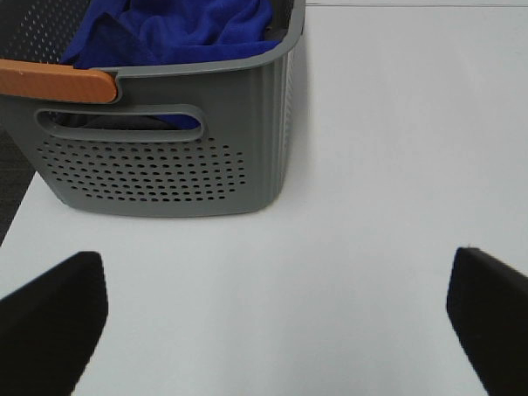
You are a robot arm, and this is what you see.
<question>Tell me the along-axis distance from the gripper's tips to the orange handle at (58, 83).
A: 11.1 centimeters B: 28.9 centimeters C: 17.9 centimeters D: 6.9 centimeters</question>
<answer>C</answer>
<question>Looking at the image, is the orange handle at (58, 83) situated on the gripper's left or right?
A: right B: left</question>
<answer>B</answer>
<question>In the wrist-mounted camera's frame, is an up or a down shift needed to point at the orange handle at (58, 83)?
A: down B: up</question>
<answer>B</answer>
